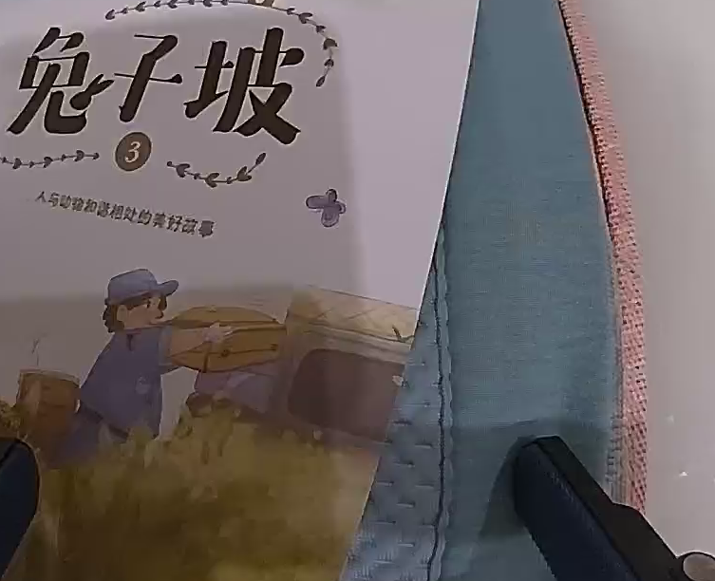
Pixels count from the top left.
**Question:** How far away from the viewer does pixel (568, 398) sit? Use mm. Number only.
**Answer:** 117

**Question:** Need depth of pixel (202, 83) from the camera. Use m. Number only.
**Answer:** 0.133

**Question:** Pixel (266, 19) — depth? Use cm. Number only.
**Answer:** 13.4

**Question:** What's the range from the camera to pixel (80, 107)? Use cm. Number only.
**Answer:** 13.7

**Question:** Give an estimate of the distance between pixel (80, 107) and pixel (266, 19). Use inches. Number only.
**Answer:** 2.1

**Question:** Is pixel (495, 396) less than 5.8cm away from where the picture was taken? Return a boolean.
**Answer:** false

